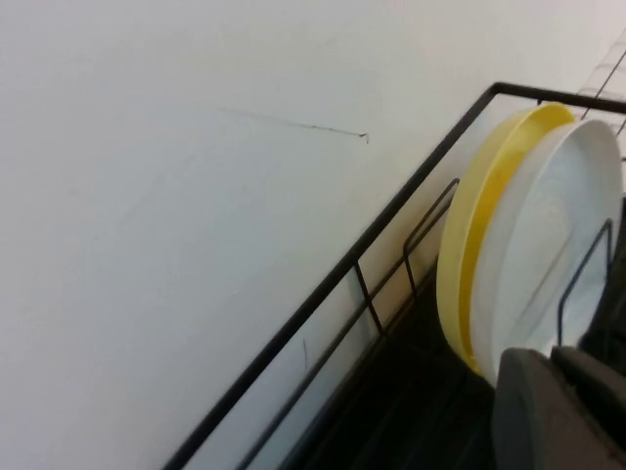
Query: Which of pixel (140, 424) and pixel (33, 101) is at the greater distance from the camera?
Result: pixel (140, 424)
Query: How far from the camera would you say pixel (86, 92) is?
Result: 250 mm
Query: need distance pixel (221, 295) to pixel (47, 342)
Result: 98 mm
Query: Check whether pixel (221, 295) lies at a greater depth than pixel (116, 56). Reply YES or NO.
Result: YES
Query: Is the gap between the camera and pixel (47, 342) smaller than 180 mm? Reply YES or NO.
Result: NO
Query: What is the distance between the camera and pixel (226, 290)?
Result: 342 mm
